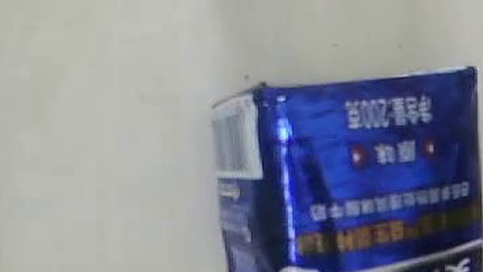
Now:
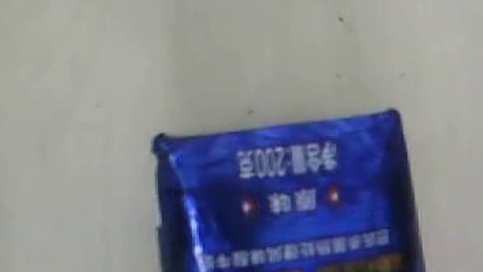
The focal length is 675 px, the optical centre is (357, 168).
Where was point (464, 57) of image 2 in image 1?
[481, 23]
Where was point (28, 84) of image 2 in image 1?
[36, 35]
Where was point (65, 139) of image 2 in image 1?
[72, 92]
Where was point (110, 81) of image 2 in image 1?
[119, 35]
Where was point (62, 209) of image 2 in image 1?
[68, 163]
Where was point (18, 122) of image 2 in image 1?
[25, 74]
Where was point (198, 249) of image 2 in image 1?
moved
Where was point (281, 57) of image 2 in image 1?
[294, 16]
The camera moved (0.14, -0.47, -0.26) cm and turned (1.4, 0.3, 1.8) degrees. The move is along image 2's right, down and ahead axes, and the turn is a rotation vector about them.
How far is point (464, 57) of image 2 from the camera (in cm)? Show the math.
Match in image 1: (481, 23)
Lens distortion: small
Corrected for the turn = (481, 23) rotated by (-1.4, -0.3, -1.8) degrees = (472, 37)
Disparity in y = 37 - 57 = -20 px
Pixels from centre = 37 - 168 = -131 px
Depth = (focal length * move down - pixels from centre * move ahead) / disparity = (675 * (-0.47) - (-131) * (-0.26)) / (-20) = (-317.25 - 34.06) / (-20) = -351.31 / (-20) = 17.6 cm
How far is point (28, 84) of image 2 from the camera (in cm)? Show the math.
Match in image 1: (36, 35)
Lens distortion: small
Corrected for the turn = (36, 35) rotated by (-1.4, -0.3, -1.8) degrees = (29, 62)
Disparity in y = 62 - 84 = -22 px
Pixels from centre = 62 - 168 = -106 px
Depth = (focal length * move down - pixels from centre * move ahead) / disparity = (675 * (-0.47) - (-106) * (-0.26)) / (-22) = (-317.25 - 27.56) / (-22) = -344.81 / (-22) = 15.7 cm
